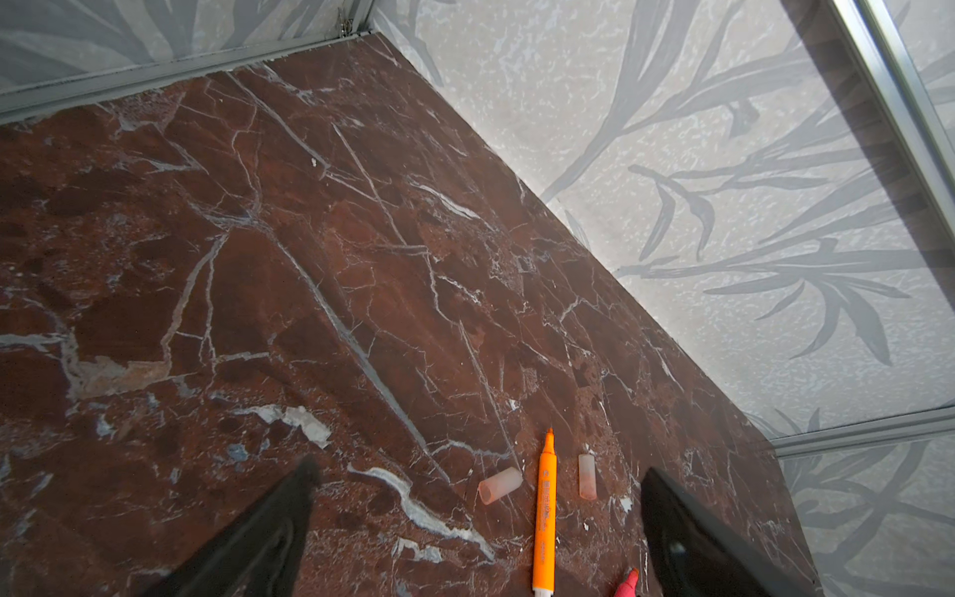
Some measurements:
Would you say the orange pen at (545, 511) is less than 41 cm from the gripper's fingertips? Yep.
